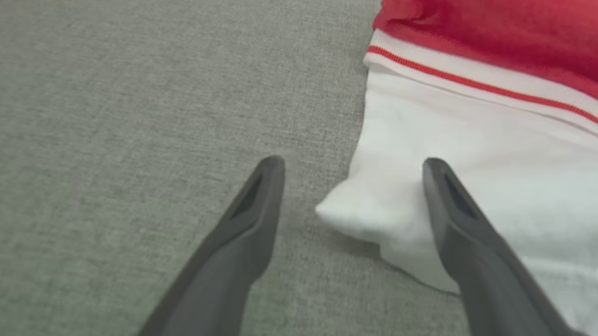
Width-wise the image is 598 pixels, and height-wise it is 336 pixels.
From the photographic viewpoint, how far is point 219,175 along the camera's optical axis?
131 mm

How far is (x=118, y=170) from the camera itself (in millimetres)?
133

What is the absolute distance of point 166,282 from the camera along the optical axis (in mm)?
111

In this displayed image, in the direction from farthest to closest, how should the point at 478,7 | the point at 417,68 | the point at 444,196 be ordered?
1. the point at 417,68
2. the point at 478,7
3. the point at 444,196

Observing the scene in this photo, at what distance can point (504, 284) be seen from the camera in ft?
0.20

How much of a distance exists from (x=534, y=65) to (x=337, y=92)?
0.284 feet

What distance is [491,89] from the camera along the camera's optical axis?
0.14 meters

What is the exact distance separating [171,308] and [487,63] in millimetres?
149

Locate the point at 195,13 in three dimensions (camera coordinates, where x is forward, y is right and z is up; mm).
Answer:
(192, -52, 79)

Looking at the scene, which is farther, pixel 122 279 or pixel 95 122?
pixel 95 122

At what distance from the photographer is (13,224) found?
0.404 ft

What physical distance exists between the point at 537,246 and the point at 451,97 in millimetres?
77

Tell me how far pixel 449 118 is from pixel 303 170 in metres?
0.06

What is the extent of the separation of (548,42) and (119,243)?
168mm

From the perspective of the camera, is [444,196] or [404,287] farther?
[404,287]

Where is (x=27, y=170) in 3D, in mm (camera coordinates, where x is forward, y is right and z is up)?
(135, -88, 0)

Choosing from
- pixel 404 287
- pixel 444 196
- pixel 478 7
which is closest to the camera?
pixel 444 196

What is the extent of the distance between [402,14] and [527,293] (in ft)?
0.42

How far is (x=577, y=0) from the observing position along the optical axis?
119mm

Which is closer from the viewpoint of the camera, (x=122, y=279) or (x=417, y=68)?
(x=122, y=279)

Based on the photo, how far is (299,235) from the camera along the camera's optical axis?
11.8 cm

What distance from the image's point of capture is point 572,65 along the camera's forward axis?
0.13 meters

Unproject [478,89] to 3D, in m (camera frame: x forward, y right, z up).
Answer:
(0.146, 0.077, 0.034)
